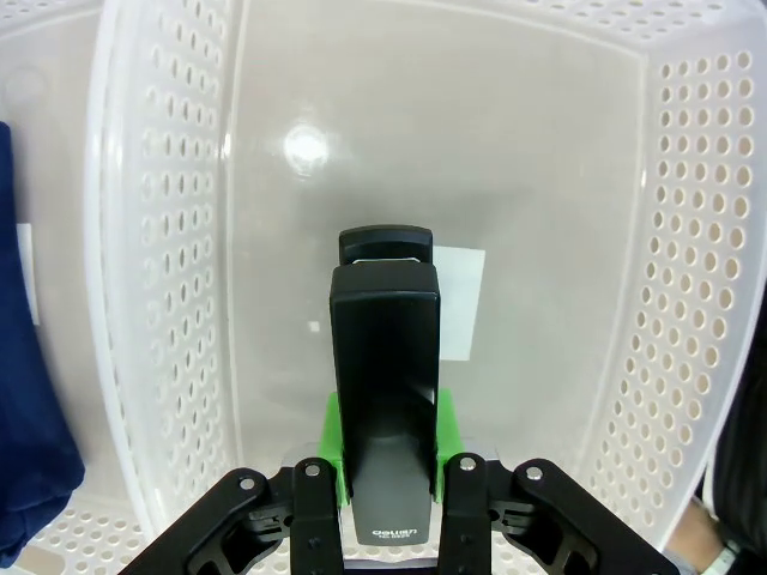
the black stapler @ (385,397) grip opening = 2.5cm.
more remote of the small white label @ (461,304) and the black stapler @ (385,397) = The small white label.
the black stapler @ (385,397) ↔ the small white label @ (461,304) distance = 8.5cm.
